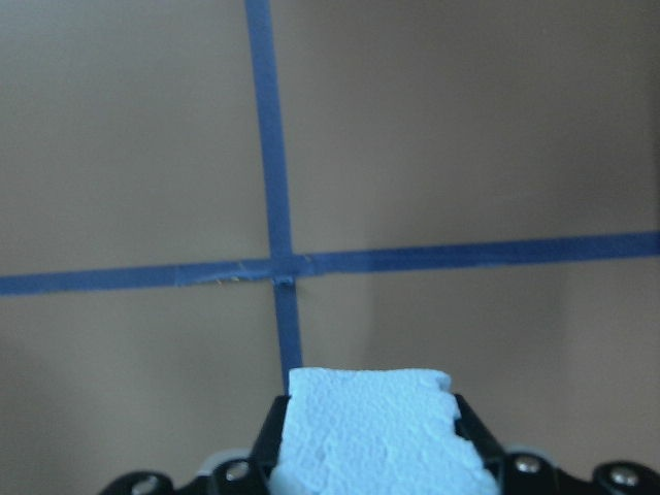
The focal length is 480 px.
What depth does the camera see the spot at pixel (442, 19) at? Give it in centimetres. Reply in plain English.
Looking through the camera, the spot at pixel (442, 19) is about 18.5 cm away.
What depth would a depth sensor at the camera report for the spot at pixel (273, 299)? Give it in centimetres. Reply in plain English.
The spot at pixel (273, 299) is at a depth of 21.0 cm.
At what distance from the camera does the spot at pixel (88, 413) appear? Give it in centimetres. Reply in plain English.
The estimated depth of the spot at pixel (88, 413) from the camera is 23.2 cm.
